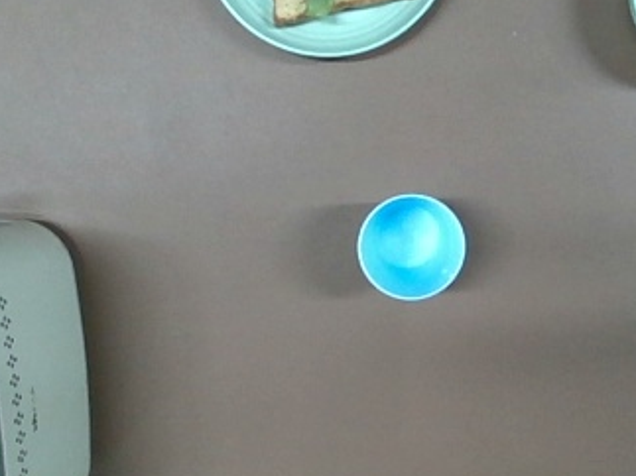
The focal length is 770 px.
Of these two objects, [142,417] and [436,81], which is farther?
[142,417]

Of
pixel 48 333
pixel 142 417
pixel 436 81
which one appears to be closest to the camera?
pixel 48 333

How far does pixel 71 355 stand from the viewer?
61.2 cm

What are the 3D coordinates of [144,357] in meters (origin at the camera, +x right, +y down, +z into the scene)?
(-0.148, 0.102, 0.656)

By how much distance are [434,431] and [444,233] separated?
7.03 inches

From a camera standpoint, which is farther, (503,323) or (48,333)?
(503,323)

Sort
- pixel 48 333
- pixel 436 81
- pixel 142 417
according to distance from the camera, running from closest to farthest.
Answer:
pixel 48 333
pixel 436 81
pixel 142 417

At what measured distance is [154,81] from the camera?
0.630 metres

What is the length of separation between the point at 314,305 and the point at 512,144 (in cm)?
21.1

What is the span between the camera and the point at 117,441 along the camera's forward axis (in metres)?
0.666

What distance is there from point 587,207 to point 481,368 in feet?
0.526

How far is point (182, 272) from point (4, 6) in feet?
0.848

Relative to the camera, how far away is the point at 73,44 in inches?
24.81

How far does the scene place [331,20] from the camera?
0.608 meters

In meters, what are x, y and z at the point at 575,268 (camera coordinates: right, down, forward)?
(0.214, 0.025, 0.625)

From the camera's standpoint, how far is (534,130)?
0.616m

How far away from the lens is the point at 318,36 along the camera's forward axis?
608 millimetres

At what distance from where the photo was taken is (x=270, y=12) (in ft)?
1.979

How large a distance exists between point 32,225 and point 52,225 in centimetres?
3.2

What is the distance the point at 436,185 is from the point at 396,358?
0.149 meters

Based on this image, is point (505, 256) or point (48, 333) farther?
point (505, 256)

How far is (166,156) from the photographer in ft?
2.087

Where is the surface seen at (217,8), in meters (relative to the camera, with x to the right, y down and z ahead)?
(-0.080, -0.184, 0.620)
